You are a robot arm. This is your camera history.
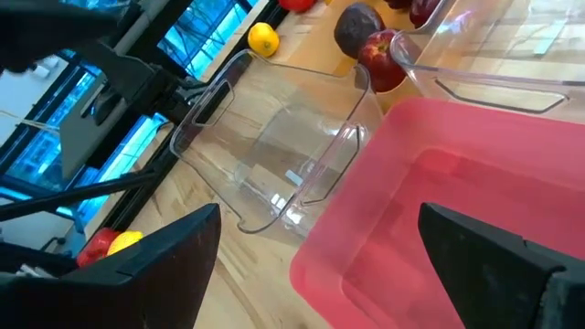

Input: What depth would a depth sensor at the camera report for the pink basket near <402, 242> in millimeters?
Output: 267 mm, roughly.
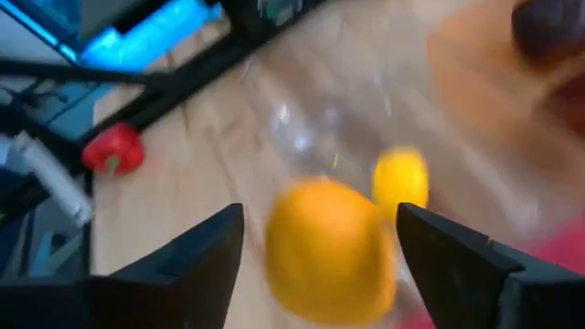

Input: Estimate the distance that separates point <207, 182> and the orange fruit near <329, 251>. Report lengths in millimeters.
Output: ~313 mm
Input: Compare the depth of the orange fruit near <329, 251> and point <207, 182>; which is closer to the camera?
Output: The orange fruit near <329, 251> is closer to the camera.
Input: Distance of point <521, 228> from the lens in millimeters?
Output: The camera is 234 mm from point <521, 228>.
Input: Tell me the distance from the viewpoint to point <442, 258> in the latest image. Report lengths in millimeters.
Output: Roughly 79 mm.
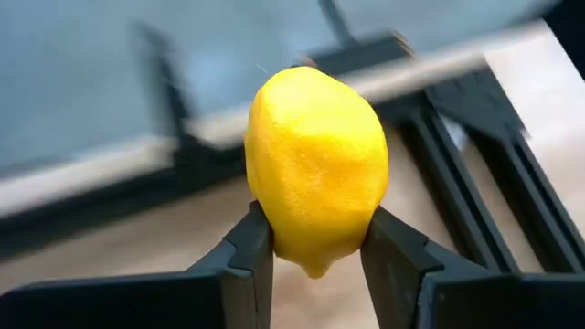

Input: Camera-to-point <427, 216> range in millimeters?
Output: Somewhere near 202 mm.
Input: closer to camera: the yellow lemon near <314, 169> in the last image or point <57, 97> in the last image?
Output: The yellow lemon near <314, 169> in the last image is closest.
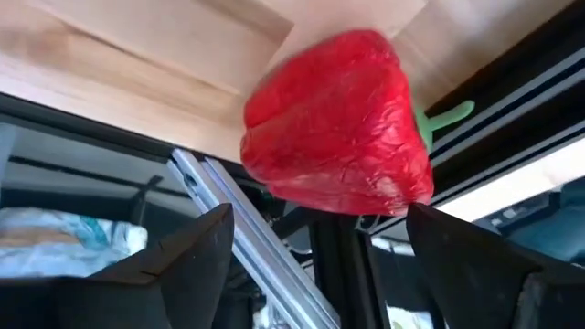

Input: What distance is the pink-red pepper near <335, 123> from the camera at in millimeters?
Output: Estimated at 105 mm.
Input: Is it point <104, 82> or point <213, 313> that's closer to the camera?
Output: I'd say point <213, 313>.
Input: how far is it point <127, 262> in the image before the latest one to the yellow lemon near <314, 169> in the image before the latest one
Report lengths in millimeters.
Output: roughly 137 mm
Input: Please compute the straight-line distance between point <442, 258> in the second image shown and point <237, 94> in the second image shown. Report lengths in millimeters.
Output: It comes to 418 mm.
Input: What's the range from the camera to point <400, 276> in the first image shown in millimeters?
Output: Close to 254 mm.
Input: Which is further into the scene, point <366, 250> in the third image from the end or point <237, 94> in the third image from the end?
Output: Point <237, 94> in the third image from the end, I'd say.
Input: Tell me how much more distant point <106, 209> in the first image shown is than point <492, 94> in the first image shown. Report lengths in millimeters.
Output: I'd say 477 mm.
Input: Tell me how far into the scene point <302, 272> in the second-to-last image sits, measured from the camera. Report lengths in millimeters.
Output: Estimated at 179 mm.
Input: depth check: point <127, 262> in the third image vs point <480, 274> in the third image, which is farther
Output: Point <127, 262> in the third image, I'd say.
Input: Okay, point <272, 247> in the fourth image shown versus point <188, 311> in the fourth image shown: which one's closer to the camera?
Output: Point <188, 311> in the fourth image shown, it seems.
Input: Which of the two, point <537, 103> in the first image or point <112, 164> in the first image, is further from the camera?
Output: Point <112, 164> in the first image is farther.
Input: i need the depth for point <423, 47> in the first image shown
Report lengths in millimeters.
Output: Point <423, 47> in the first image shown sits about 267 mm away.
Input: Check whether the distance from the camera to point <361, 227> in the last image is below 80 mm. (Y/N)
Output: N
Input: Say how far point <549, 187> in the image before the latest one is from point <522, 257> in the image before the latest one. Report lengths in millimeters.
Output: It's about 52 mm.
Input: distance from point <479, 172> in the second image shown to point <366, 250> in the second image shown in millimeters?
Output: The distance is about 213 mm.
